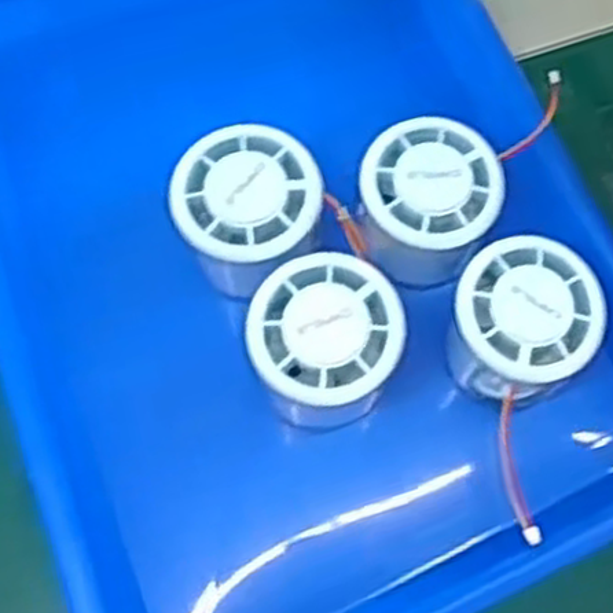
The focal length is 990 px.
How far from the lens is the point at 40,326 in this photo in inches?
16.65

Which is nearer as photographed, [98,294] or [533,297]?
[533,297]

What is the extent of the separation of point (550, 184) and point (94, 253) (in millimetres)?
202

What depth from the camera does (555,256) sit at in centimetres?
38.5

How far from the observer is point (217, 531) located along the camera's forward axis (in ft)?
1.387

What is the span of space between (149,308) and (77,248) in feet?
0.133

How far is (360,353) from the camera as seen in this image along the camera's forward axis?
377mm

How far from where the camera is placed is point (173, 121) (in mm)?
471

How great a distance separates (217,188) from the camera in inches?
15.41

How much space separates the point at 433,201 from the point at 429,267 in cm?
4.9

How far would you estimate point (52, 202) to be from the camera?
1.474 feet

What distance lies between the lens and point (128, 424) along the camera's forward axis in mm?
422

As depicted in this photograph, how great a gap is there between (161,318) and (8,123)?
0.111 metres

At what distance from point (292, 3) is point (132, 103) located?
92 mm

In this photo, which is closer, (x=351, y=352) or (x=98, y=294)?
(x=351, y=352)

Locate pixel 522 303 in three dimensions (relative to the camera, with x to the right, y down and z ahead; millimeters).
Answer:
(83, -1, 378)

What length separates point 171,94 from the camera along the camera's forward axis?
473mm

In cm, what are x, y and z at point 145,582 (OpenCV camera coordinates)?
(-5.9, 10.1, 41.0)

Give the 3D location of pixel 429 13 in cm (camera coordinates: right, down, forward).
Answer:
(5.9, -14.3, 46.6)

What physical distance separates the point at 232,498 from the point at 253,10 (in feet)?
0.748
